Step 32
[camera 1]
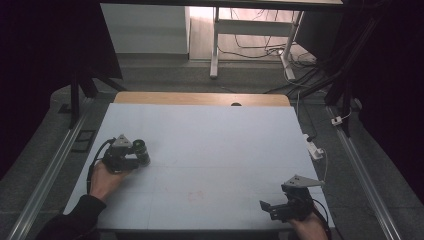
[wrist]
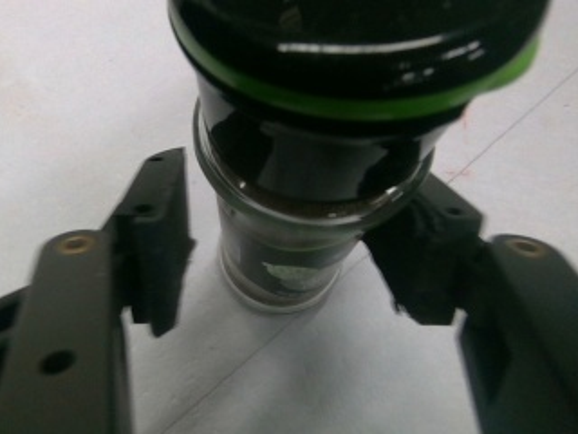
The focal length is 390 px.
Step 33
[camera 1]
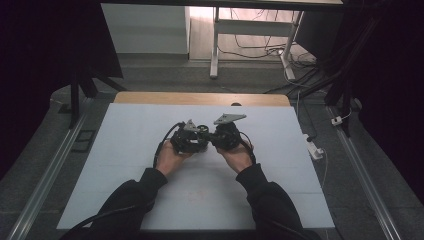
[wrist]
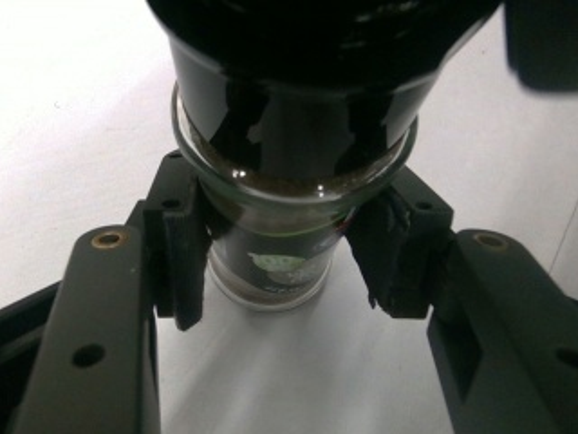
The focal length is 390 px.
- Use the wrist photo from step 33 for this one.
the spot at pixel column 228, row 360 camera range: 0.120 m.
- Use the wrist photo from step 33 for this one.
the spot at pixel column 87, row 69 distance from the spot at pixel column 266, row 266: 0.141 m.
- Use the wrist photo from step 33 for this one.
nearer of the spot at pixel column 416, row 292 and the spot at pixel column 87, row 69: The spot at pixel column 416, row 292.
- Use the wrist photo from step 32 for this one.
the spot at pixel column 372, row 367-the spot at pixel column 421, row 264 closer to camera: The spot at pixel column 421, row 264.
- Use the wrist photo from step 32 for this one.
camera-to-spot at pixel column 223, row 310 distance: 0.130 m.
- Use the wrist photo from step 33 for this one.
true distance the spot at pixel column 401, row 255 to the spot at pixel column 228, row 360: 0.075 m.
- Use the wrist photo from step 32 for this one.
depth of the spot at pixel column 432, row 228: 0.077 m.
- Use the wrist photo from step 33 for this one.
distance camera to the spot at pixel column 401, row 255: 0.067 m.
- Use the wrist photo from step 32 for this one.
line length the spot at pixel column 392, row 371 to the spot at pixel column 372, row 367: 0.006 m.
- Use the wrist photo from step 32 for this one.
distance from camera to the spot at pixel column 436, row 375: 0.129 m.
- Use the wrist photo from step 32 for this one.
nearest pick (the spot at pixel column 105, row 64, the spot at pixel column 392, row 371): The spot at pixel column 392, row 371.
